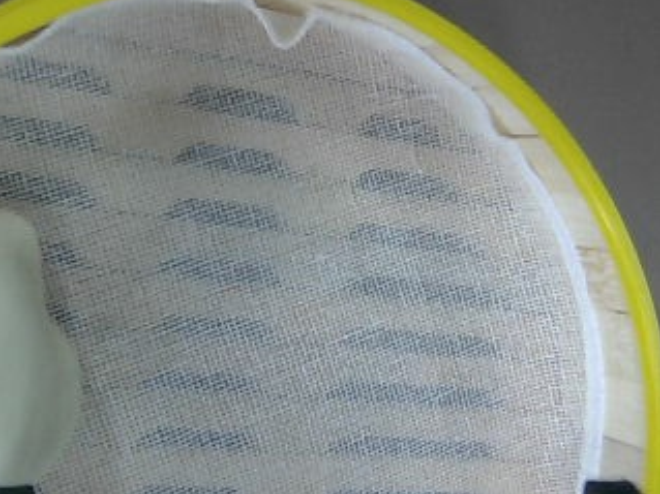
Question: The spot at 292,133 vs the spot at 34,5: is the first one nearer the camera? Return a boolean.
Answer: false

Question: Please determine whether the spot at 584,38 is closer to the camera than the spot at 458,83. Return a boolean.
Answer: false

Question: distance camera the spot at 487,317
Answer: Close to 27 cm.

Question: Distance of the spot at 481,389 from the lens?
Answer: The spot at 481,389 sits about 27 cm away.

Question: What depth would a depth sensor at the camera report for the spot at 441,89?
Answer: 25 cm.

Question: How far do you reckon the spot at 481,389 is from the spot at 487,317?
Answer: They're about 2 cm apart.

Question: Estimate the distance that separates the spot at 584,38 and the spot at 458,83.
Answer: About 9 cm.

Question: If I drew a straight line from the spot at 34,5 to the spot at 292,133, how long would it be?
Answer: Approximately 8 cm.

